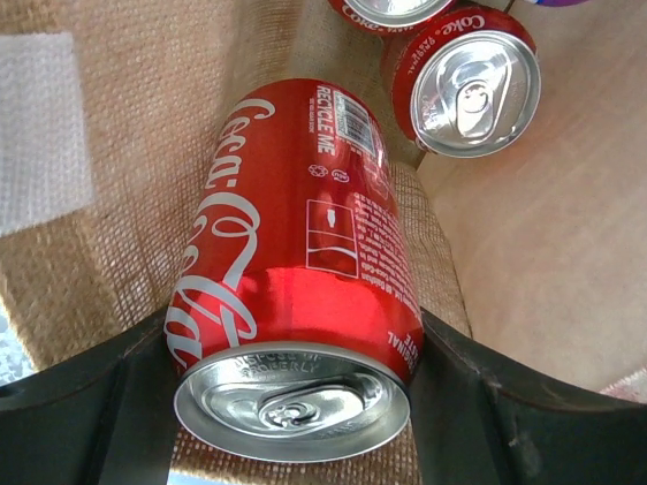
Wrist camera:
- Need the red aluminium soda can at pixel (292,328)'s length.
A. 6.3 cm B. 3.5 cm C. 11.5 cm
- C
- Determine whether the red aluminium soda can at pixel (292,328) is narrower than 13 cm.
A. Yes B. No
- A
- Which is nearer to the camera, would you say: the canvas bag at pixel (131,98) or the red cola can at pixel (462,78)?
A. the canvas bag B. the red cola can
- A
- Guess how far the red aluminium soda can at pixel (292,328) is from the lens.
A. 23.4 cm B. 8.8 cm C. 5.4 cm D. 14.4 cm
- B
